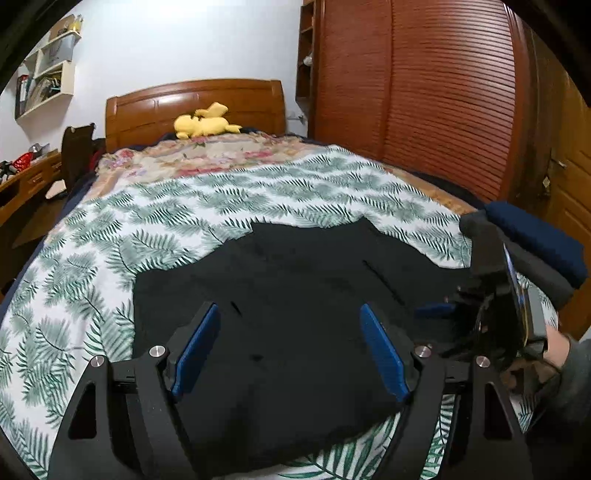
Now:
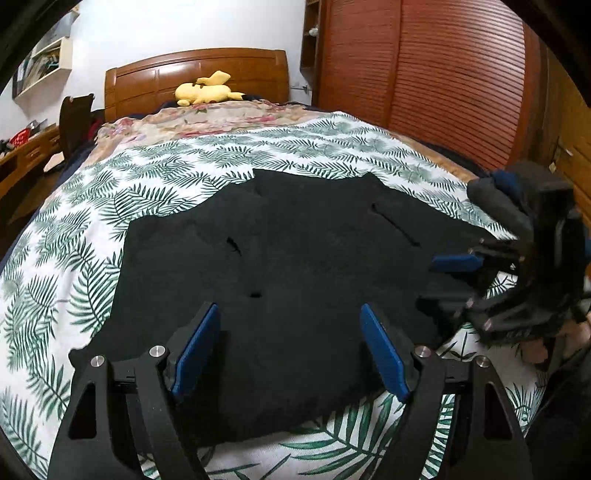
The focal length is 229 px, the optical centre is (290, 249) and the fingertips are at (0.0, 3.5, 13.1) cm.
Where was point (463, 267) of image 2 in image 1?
[441, 313]
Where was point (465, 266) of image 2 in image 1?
[443, 312]
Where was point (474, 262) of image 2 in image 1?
[449, 309]
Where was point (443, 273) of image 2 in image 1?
[428, 322]
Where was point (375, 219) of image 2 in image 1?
[366, 277]
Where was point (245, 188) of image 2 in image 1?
[243, 243]
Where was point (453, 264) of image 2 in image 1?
[434, 312]
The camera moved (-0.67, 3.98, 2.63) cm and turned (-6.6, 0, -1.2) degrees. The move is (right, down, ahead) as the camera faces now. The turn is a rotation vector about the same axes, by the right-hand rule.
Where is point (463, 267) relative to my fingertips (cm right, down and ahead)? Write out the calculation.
Same point in image 1: (441, 313)
Lens distortion: too large to triangulate
Depth by eye: about 20.6 cm
Right of the camera: about 19.7 cm
Down from the camera: about 2.1 cm
From the fingertips = (right, down, depth) - fingertips = (19.7, 2.1, 20.6) - (0.0, 3.5, 13.1) = (19.7, -1.4, 7.5) cm
If I closed now, would that point be between the fingertips? no
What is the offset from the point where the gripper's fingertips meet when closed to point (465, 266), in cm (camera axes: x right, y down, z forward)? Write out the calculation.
Same point in image 1: (443, 312)
Lens distortion: too large to triangulate
Depth by eye: about 20.2 cm
Right of the camera: about 19.8 cm
Down from the camera: about 1.9 cm
From the fingertips = (right, down, depth) - fingertips = (19.8, 1.9, 20.2) - (0.0, 3.5, 13.1) = (19.8, -1.6, 7.1) cm
If I closed now, would that point be between the fingertips? no
